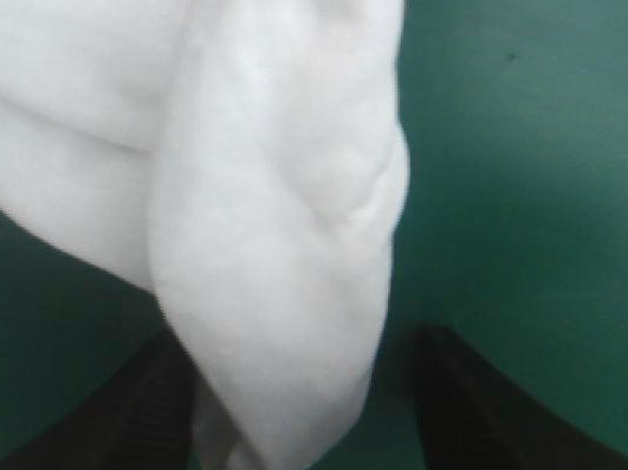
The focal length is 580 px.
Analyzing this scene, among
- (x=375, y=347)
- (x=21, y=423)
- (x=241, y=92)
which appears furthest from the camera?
(x=21, y=423)

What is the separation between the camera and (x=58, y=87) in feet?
0.313

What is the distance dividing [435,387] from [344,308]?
2.5cm

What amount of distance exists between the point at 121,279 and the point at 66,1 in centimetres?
5.7

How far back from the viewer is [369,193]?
0.093 meters

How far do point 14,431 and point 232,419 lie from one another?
7.6 cm

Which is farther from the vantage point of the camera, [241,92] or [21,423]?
[21,423]

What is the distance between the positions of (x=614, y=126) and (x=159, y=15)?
7.7cm

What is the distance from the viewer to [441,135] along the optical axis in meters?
0.104

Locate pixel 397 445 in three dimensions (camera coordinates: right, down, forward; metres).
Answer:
(0.019, 0.048, 0.136)

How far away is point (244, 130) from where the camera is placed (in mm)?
84

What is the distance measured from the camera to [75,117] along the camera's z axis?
0.098 metres

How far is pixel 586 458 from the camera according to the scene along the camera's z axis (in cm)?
7.5

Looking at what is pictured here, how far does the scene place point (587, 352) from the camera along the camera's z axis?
12.0cm

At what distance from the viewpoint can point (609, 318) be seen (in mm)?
116

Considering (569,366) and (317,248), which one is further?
(569,366)

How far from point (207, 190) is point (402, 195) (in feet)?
0.106

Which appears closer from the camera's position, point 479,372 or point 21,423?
point 479,372

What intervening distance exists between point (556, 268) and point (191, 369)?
0.075 metres

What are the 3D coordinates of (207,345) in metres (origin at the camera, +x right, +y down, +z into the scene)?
(-0.017, 0.017, 0.092)

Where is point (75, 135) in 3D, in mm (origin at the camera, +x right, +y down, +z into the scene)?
(-42, -18, 102)

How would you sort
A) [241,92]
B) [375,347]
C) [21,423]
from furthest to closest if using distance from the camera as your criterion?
[21,423], [375,347], [241,92]

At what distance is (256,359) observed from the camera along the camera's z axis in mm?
95
